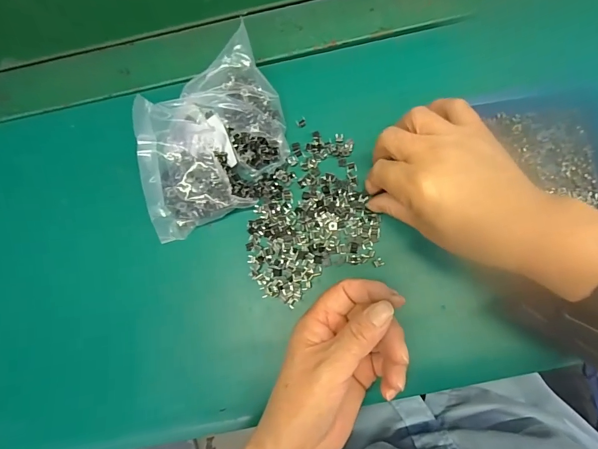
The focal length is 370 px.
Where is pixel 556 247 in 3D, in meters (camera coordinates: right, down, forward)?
(0.152, 0.013, 0.211)

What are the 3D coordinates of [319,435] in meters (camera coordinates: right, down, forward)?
(0.013, 0.129, 0.229)

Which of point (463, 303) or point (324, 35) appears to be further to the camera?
point (324, 35)

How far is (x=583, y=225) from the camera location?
0.211 metres

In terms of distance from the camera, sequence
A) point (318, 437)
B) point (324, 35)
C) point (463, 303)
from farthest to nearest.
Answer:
point (324, 35) > point (463, 303) > point (318, 437)

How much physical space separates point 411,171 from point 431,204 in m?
0.026

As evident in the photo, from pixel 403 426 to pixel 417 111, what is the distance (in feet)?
0.963

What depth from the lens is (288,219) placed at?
31.4 cm

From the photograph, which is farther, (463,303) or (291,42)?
(291,42)

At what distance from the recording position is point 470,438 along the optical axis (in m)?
0.292

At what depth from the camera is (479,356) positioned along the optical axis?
281 millimetres

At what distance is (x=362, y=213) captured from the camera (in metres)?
0.308

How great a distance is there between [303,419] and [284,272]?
0.115m

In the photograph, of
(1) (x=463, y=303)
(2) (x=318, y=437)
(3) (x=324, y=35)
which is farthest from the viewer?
(3) (x=324, y=35)

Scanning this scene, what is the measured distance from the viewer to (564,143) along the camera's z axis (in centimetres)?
29.5

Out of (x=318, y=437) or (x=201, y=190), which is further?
(x=201, y=190)

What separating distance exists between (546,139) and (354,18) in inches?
7.73

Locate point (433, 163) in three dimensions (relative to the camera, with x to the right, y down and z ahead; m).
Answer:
(0.087, -0.039, 0.235)

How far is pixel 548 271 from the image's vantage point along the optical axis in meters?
0.216

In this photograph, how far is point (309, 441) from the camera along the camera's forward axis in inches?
9.00

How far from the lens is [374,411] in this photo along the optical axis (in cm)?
37.9

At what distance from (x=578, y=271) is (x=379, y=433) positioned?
0.815 feet

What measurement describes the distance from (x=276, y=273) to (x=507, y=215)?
176 millimetres
